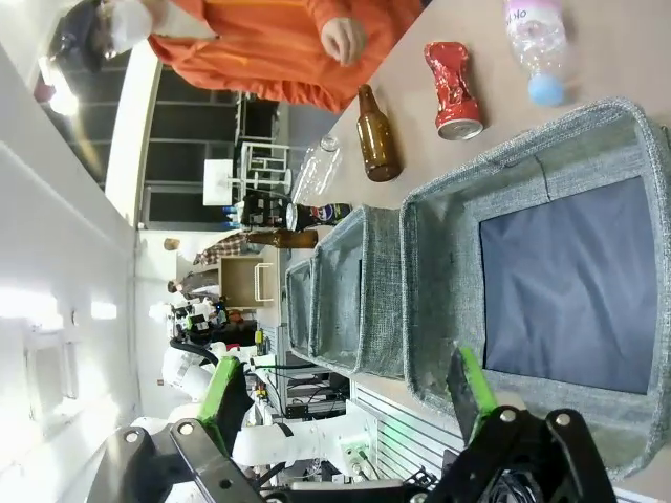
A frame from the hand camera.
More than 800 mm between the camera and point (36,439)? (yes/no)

yes

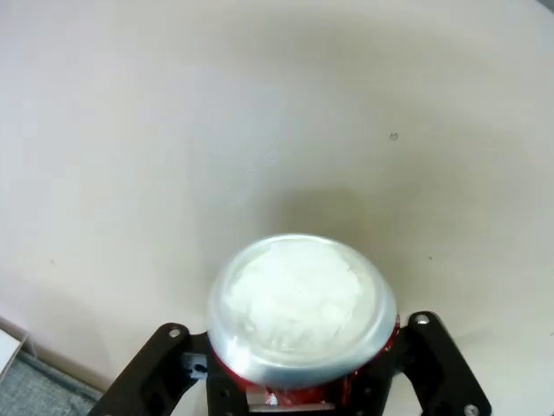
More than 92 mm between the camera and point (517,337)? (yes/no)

yes

